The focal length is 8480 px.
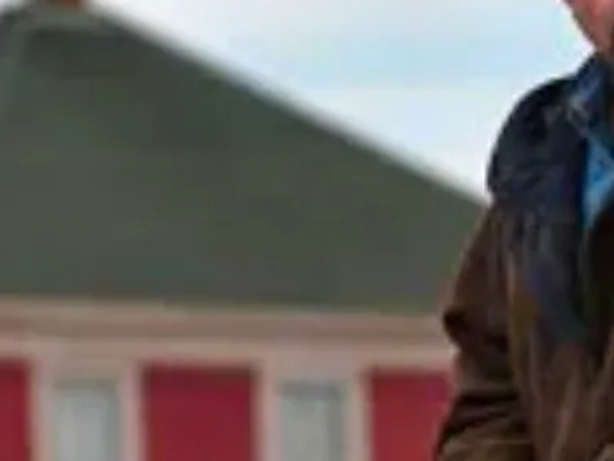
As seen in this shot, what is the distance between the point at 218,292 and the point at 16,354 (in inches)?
67.7

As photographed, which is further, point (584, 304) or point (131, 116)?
point (131, 116)

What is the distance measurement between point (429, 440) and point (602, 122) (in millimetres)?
47603

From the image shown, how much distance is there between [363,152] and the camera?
212 ft

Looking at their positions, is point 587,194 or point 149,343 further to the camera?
point 149,343

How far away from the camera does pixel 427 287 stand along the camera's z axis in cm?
6050

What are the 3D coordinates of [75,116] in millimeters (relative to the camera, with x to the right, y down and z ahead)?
(-1739, -861, 63839)

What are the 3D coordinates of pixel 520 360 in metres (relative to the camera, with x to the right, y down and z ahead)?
(0.26, 0.16, 10.48)

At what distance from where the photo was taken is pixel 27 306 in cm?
5836

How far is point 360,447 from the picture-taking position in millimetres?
59102

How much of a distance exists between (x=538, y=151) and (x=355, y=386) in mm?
48706

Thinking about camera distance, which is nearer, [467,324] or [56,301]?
[467,324]

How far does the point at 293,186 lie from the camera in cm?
6281

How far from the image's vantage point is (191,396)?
192 ft

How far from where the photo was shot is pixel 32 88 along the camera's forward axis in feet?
210

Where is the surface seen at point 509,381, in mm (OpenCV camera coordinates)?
(254, 189, 10636)

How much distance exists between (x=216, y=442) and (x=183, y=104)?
6535mm

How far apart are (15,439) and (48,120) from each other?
624 cm

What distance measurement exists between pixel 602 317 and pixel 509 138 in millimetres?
347

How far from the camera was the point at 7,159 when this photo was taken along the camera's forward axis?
62696 millimetres

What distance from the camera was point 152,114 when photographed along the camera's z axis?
6410cm
